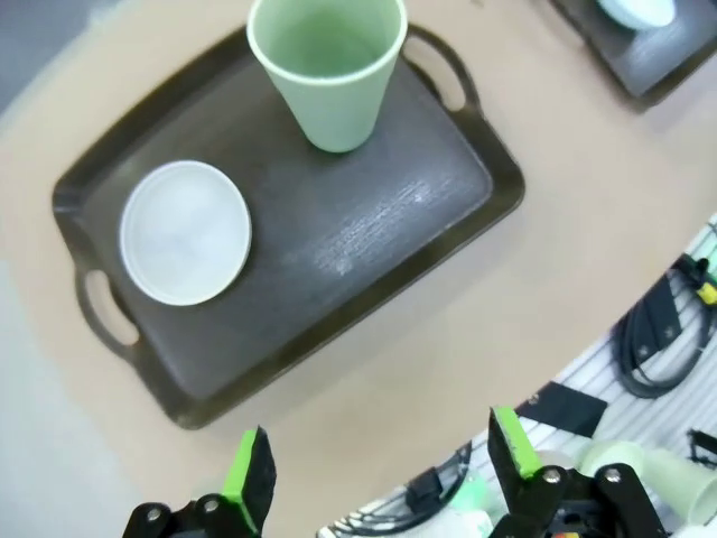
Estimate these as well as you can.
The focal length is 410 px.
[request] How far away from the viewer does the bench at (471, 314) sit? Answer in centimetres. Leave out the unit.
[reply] 37.5
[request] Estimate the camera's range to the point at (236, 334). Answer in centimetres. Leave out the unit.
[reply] 34.9
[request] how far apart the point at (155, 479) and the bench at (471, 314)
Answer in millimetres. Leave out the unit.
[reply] 360
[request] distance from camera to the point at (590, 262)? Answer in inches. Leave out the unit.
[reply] 15.1
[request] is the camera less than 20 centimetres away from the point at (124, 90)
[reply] No.
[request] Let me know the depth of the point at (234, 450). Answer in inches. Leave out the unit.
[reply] 14.0
